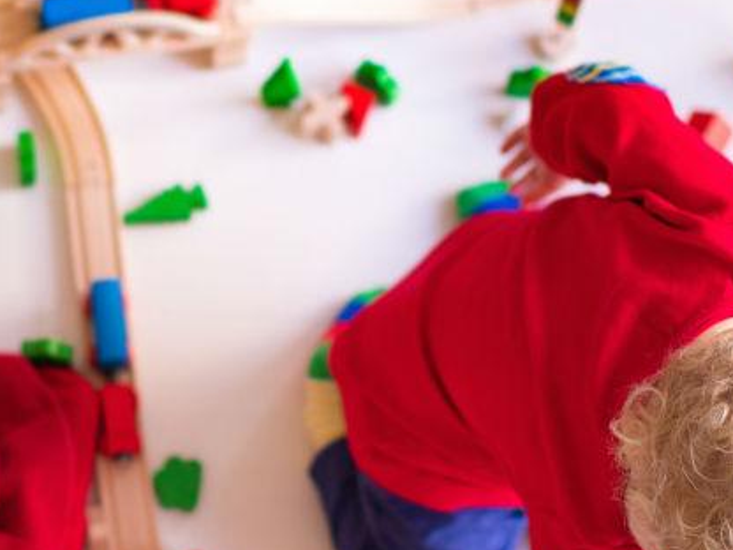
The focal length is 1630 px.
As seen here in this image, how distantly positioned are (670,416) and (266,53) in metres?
0.66

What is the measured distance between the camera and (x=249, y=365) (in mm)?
1284

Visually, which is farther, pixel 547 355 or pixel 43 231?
pixel 43 231

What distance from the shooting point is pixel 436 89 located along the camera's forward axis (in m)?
1.40

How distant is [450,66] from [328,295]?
0.23 metres

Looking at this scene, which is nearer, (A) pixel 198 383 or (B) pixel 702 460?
(B) pixel 702 460

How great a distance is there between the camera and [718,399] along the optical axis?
0.82m

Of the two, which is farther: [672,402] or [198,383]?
[198,383]

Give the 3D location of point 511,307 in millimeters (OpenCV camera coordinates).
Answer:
(82, 19, 958)

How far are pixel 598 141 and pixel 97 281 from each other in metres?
0.42

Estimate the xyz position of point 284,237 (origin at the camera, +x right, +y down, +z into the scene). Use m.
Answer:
(-0.07, -0.03, 1.33)

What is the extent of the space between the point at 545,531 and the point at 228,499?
0.35 metres

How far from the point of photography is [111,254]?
50.4 inches

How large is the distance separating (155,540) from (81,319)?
0.60ft

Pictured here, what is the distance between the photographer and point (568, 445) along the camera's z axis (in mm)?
911

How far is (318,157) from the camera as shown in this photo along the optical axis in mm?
1356

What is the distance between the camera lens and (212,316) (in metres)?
1.29

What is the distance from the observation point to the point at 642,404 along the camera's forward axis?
0.85 meters

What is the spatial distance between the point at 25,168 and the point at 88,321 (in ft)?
0.44

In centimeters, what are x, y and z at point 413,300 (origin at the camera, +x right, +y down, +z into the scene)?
(3, 2, 106)

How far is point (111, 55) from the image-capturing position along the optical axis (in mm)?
1334
